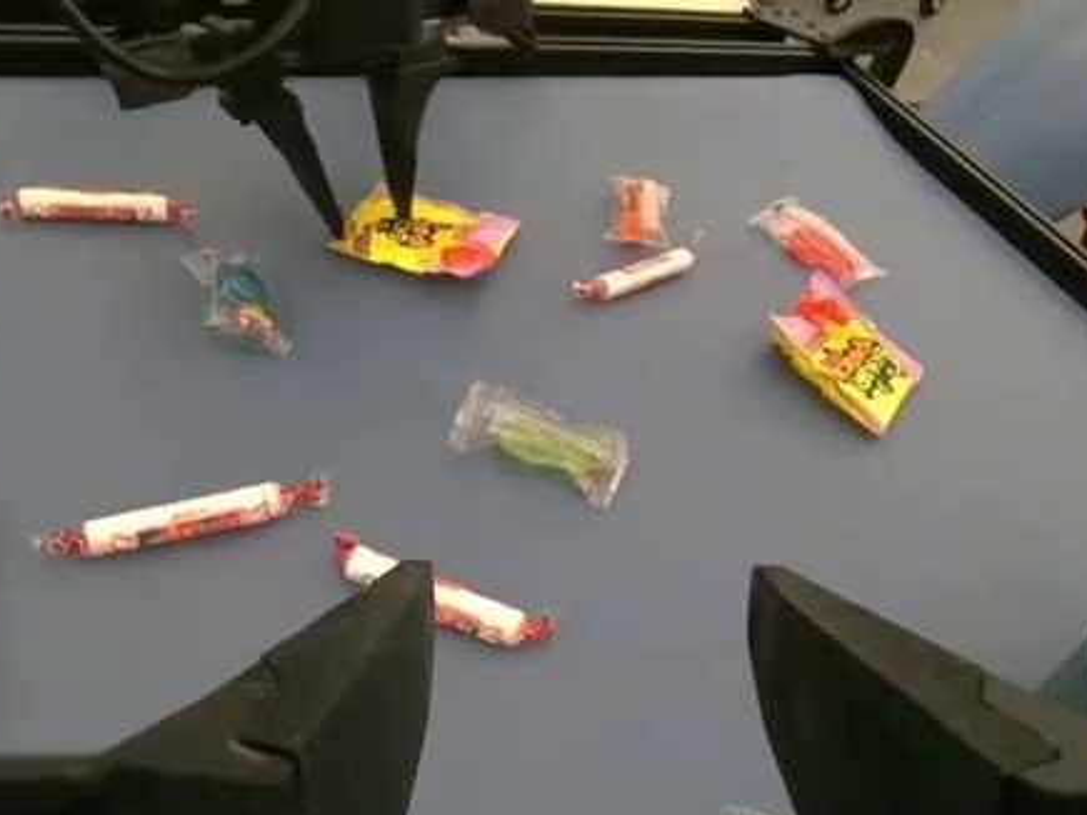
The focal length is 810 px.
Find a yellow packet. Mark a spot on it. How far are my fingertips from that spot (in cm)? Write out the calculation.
Where the fingertips would meet: at (605, 592), depth ≈ 10.9 cm
Yellow packet: at (850, 361), depth ≈ 39.1 cm
Forward = object depth - fingertip depth = 39.1 - 10.9 = 28.2 cm
Right of the fingertips ≈ 14.6 cm
Down from the fingertips ≈ -6.4 cm
Distance = √(forward² + right² + down²) = √(28.2² + 14.6² + (-6.4)²) = 32.4 cm
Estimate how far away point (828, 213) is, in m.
0.504
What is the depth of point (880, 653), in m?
0.079
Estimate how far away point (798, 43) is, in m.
0.642
